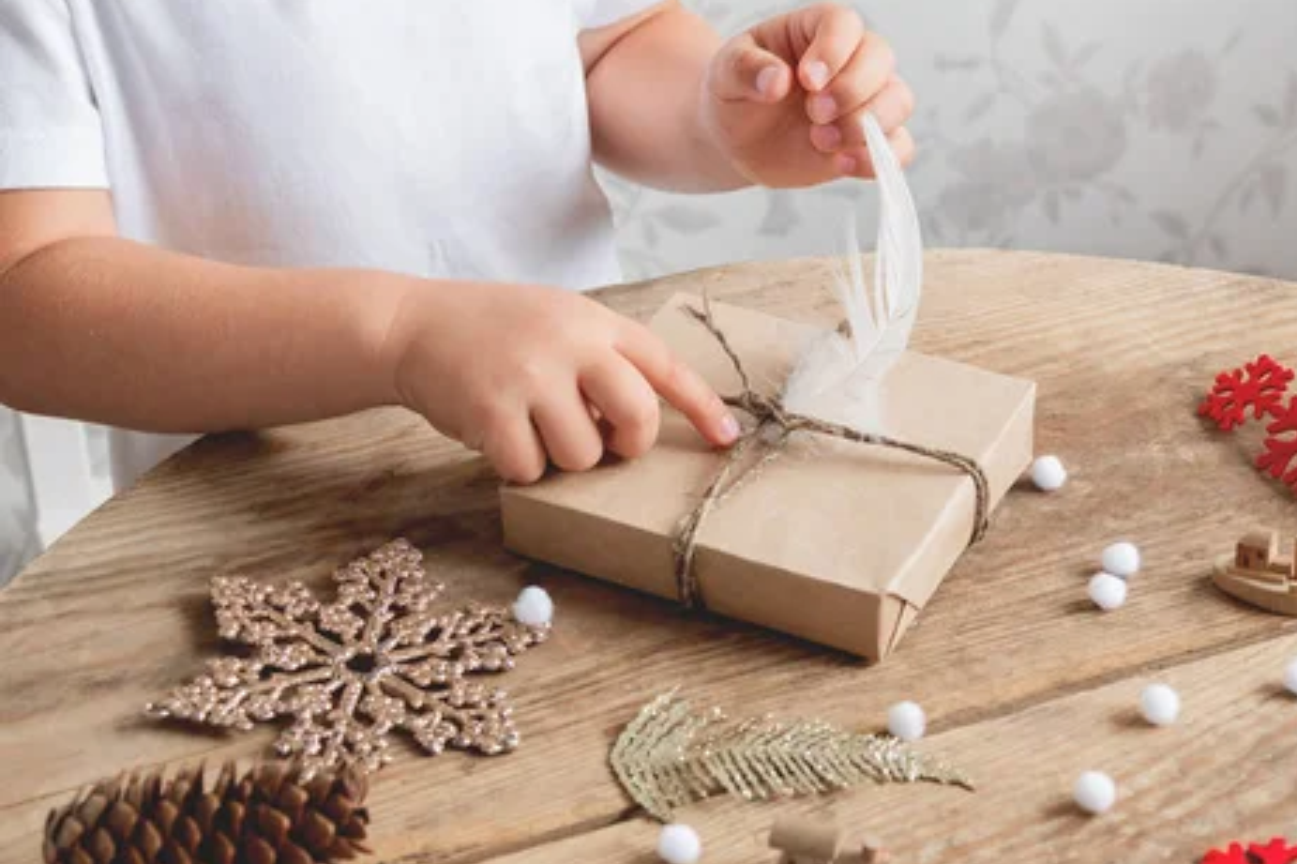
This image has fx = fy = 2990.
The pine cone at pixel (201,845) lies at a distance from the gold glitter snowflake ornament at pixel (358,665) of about 12.3 cm.
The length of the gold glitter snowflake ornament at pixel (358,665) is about 12.9 cm.
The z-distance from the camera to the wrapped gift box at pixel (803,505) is 98.2 cm.
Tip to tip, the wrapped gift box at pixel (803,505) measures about 17.4 cm.
